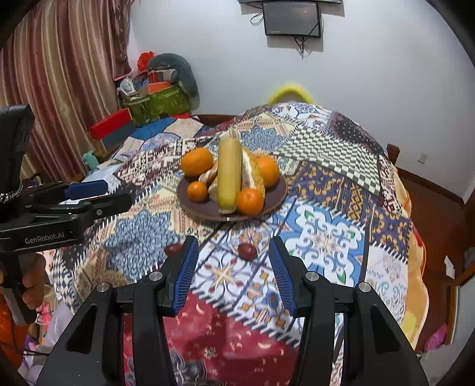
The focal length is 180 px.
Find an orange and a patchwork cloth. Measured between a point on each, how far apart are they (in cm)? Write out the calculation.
Orange: pixel (249, 202), depth ≈ 24.1 cm
Patchwork cloth: pixel (234, 332), depth ≈ 15.3 cm
Offset across the image ≈ 13.5 cm
Depth offset = 24.1 - 15.3 = 8.8 cm
Total distance = √(offset across the image² + depth offset²) = √(13.5² + 8.8²) = 16.1 cm
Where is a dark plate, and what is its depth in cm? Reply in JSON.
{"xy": [203, 210], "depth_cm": 28.1}
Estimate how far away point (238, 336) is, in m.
0.150
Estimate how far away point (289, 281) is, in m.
0.078
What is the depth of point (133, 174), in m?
0.414
